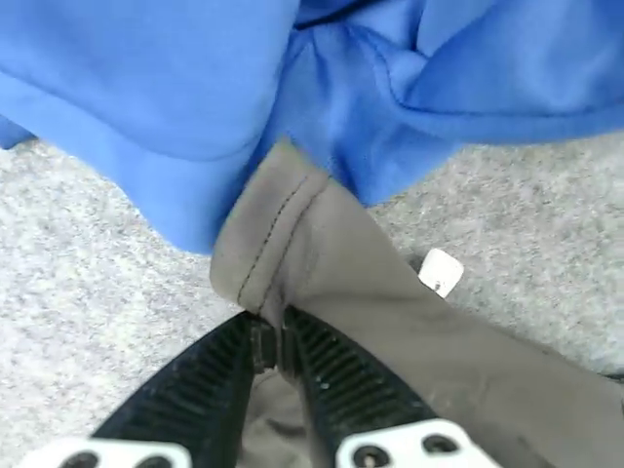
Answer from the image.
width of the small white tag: 0.016 m.
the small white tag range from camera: 0.170 m.
